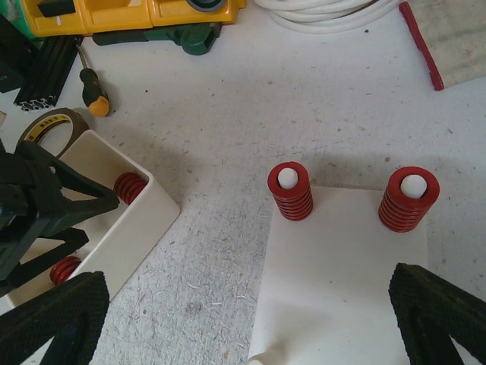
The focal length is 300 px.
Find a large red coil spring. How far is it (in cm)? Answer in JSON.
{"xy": [400, 212], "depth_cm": 19.8}
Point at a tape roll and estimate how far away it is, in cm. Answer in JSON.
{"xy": [49, 121], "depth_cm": 40.6}
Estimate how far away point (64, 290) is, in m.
0.08
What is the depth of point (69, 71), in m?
0.47
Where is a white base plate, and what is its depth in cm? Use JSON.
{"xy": [324, 309], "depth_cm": 21.6}
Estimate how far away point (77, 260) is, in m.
0.29
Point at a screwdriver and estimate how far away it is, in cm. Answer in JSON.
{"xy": [95, 96], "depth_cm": 38.2}
